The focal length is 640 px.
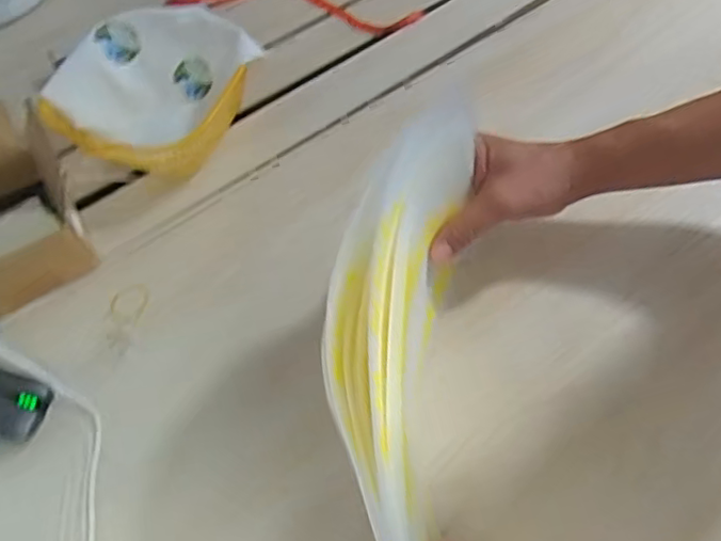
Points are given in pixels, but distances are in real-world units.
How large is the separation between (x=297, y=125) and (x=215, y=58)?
9.9cm

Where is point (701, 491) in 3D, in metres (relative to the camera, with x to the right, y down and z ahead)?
(0.219, 0.141, 0.419)

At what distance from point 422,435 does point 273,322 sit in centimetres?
14.7

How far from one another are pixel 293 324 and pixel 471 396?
0.15 m

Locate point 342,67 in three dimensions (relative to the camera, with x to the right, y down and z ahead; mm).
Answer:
(-18, -210, 651)

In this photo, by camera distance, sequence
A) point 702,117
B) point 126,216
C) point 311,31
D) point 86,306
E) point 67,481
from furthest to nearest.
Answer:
1. point 311,31
2. point 126,216
3. point 86,306
4. point 67,481
5. point 702,117

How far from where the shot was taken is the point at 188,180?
59.6 centimetres

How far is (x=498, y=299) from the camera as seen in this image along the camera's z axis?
50.4cm

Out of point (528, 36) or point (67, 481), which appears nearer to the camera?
point (67, 481)

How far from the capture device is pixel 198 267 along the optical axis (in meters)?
0.55

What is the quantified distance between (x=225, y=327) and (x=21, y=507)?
18.1 centimetres

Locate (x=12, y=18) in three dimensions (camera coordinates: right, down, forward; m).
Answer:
(-0.409, -0.297, 0.748)

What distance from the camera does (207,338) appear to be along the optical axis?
0.51 metres

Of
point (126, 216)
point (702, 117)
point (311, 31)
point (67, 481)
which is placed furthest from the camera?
point (311, 31)

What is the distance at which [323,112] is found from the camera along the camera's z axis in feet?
2.04

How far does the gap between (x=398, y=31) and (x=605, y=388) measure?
416mm

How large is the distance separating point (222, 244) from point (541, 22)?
15.69 inches

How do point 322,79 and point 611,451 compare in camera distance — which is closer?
point 611,451

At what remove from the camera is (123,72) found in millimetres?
626

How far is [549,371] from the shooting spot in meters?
0.47

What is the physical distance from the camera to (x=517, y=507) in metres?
0.43

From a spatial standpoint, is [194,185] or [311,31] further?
[311,31]

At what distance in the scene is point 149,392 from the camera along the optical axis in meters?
0.49
